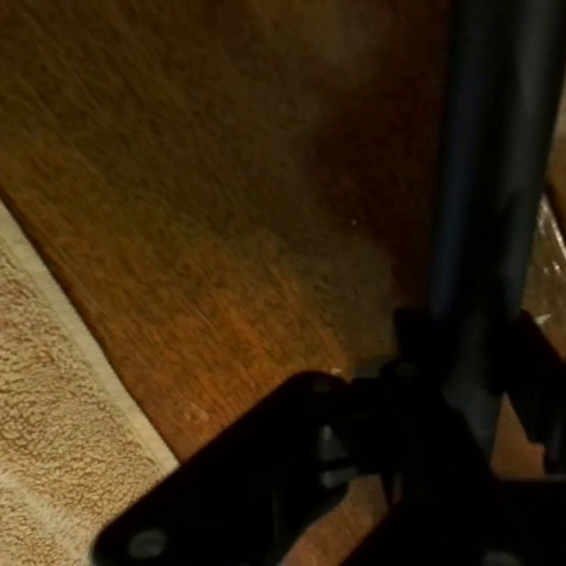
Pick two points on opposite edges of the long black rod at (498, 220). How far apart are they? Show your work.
Physical size ≈ 2.4 cm
Edges: (437, 211), (535, 227)
Apparent size = sqrt((535 - 437)^2 + (227 - 211)^2) = 99 px
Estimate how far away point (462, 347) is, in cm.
15.3
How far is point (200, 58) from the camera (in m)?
0.153
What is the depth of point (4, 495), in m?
0.231
